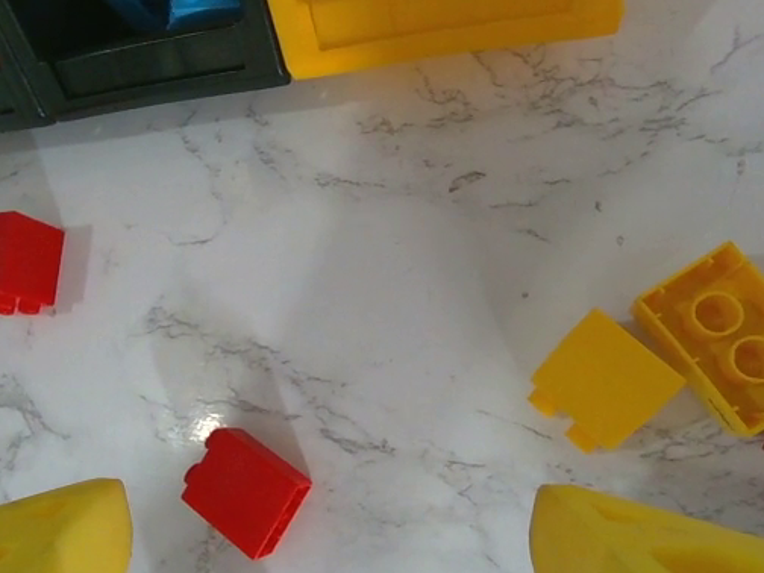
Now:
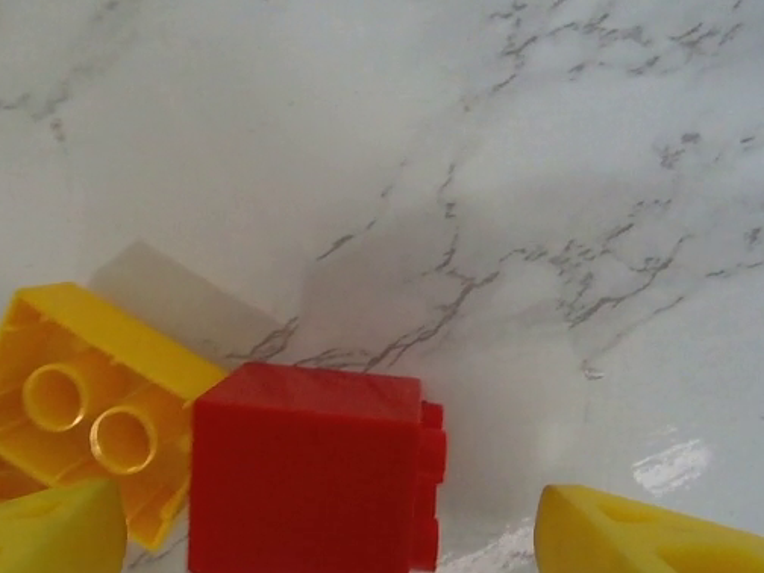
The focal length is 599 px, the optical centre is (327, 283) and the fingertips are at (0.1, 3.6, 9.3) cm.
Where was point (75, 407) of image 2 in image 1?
[727, 324]
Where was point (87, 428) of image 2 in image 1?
[731, 340]
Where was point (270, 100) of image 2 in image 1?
out of view
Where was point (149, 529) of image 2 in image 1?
[748, 421]
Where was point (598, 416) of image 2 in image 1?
out of view
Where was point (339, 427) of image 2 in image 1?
out of view
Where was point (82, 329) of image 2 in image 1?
out of view
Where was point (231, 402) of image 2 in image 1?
out of view
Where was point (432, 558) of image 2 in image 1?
out of view
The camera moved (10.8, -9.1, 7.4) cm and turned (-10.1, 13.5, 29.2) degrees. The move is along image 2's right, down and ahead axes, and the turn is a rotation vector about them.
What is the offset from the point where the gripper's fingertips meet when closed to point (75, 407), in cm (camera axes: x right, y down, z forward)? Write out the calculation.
Match in image 1: (727, 324)
Lens distortion: small
With the camera's turn undone = (727, 324) rotated by (10.1, -13.5, -29.2) degrees = (509, 73)
Disparity in x = 509 - 75 = 434 px
Pixels from centre = 509 - 327 = 182 px
Depth = (focal length * move right - pixels from centre * move ahead) / disparity = (599 * 10.8 - 182 * 7.4) / 434 = (6469.2 - 1346.8) / 434 = 5122.4 / 434 = 11.8 cm
Right of the camera = (x - centre x) * depth / focal length = (75 - 327) * 11.8 / 599 = -5.0 cm
Down from the camera = (y - centre y) * depth / focal length = (407 - 283) * 11.8 / 599 = 2.4 cm
From the fingertips = (right, down, depth) - fingertips = (-5.0, 2.4, 11.8) - (0.1, 3.6, 9.3) = (-5.1, -1.2, 2.5) cm
Between the fingers? no
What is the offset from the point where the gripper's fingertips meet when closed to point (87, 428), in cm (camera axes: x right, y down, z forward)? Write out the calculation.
Match in image 1: (731, 340)
Lens distortion: small
With the camera's turn undone = (731, 340) rotated by (10.1, -13.5, -29.2) degrees = (517, 85)
Disparity in x = 517 - 87 = 430 px
Pixels from centre = 517 - 327 = 190 px
Depth = (focal length * move right - pixels from centre * move ahead) / disparity = (599 * 10.8 - 190 * 7.4) / 430 = (6469.2 - 1406) / 430 = 5063.2 / 430 = 11.8 cm
Right of the camera = (x - centre x) * depth / focal length = (87 - 327) * 11.8 / 599 = -4.7 cm
Down from the camera = (y - centre y) * depth / focal length = (428 - 283) * 11.8 / 599 = 2.9 cm
From the fingertips = (right, down, depth) - fingertips = (-4.7, 2.9, 11.8) - (0.1, 3.6, 9.3) = (-4.8, -0.7, 2.5) cm
Between the fingers? no
